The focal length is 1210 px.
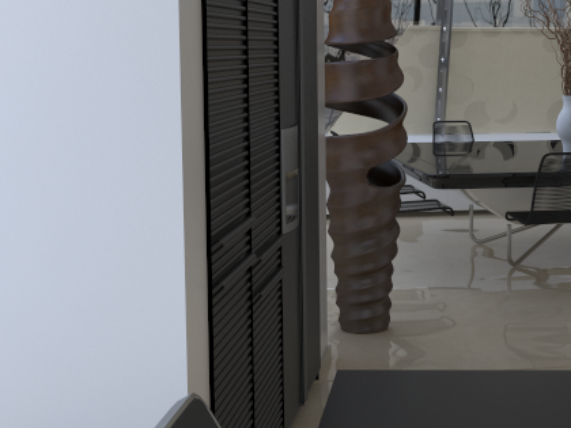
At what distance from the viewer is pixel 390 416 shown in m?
2.33

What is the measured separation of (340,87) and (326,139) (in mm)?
286

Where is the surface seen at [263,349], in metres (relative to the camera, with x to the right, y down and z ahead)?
(-0.07, 0.47, 4.26)

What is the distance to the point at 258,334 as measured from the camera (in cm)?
420

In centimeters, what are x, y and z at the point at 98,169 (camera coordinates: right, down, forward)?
(-47, -12, 316)

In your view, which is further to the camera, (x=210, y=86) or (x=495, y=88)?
(x=495, y=88)

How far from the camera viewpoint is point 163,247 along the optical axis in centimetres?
316

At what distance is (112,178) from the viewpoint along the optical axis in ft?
10.4

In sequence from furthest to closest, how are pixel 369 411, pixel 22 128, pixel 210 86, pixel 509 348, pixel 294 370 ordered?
pixel 509 348 > pixel 294 370 > pixel 210 86 > pixel 22 128 > pixel 369 411

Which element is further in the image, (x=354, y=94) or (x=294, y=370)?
(x=354, y=94)

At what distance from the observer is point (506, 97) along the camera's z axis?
11324mm

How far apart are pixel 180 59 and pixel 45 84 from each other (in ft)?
1.15

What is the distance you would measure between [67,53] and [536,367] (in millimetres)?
3414

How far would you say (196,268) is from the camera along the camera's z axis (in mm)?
3291

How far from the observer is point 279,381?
4.63 metres

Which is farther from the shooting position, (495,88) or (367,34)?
(495,88)

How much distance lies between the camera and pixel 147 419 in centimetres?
324

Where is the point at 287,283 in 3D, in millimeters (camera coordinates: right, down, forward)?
(11, 271, 4773)

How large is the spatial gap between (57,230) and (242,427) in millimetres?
1052

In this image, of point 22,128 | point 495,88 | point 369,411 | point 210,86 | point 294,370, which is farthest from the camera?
point 495,88

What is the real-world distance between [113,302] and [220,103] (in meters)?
0.71

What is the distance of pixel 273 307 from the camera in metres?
4.49

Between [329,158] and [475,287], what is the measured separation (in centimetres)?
180
